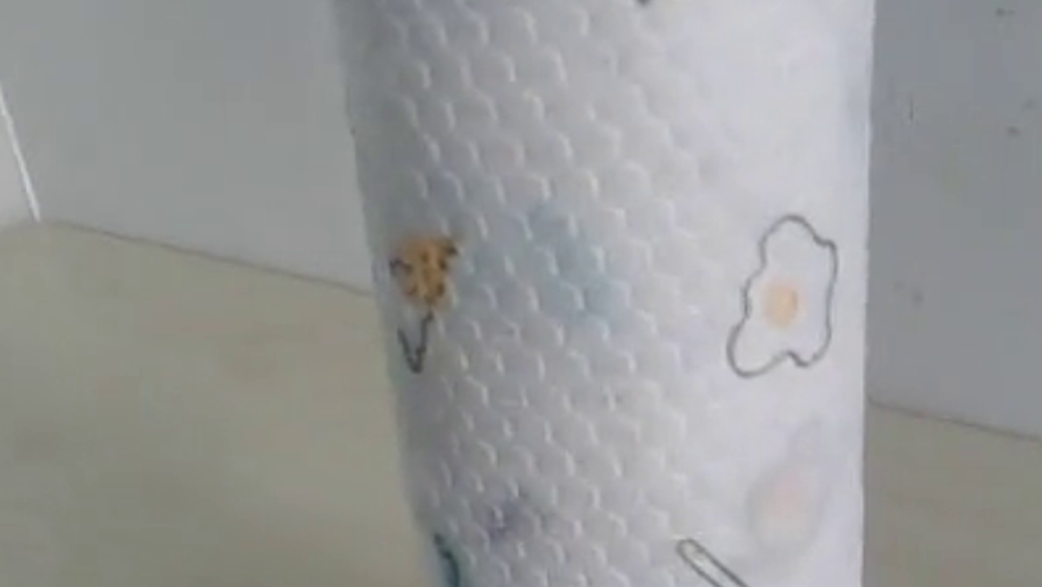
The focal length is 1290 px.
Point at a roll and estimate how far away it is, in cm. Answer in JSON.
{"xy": [606, 69], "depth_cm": 16.7}
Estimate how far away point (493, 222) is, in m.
0.18
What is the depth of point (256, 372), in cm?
62.4
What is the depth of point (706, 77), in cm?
16.8
